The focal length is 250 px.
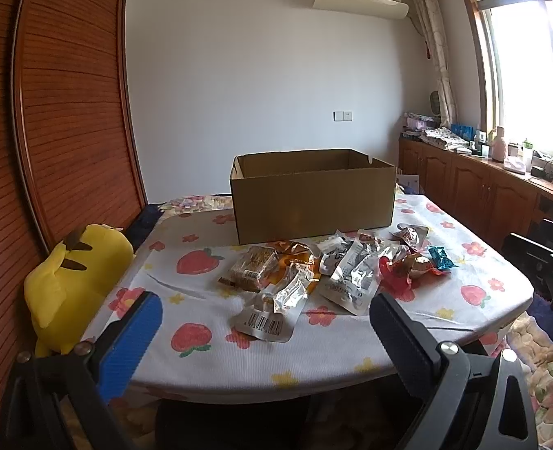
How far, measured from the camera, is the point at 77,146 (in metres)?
0.635

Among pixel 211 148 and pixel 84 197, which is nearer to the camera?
pixel 84 197

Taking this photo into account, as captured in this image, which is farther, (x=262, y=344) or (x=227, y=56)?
(x=227, y=56)

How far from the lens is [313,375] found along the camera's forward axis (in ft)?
0.666

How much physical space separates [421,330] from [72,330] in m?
0.620

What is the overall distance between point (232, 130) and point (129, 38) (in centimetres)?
135.7

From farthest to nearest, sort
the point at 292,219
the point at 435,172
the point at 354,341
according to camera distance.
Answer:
the point at 435,172
the point at 292,219
the point at 354,341

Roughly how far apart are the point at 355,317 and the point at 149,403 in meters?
0.263

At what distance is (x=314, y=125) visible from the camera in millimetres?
2009

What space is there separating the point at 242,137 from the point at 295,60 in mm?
811

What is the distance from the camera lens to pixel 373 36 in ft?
5.440

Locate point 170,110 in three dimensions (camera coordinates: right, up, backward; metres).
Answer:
(-0.894, 0.971, -1.837)

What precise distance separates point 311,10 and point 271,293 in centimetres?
229.8

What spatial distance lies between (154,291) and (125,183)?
90.1cm

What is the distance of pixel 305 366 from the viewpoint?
214 millimetres

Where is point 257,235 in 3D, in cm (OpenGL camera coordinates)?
(-3.3, -1.8, -43.7)

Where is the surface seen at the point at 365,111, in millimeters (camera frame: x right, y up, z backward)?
(795, 1000, -1976)

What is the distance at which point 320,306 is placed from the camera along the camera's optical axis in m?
0.291

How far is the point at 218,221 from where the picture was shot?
542mm

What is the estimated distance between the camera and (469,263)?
0.322m

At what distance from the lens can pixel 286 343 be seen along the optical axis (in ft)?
0.795

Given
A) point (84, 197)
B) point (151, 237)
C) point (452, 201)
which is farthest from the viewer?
point (452, 201)

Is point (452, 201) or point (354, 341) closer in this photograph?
point (354, 341)
